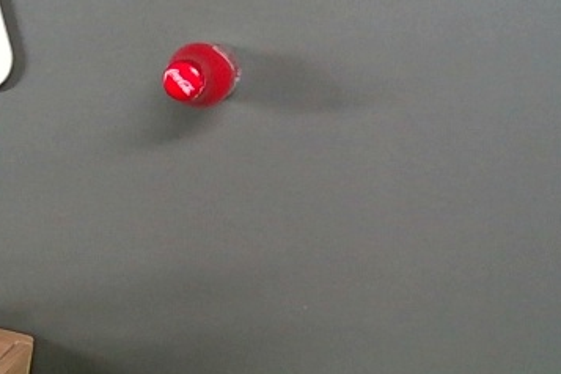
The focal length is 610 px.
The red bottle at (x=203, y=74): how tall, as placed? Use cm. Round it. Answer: 19cm
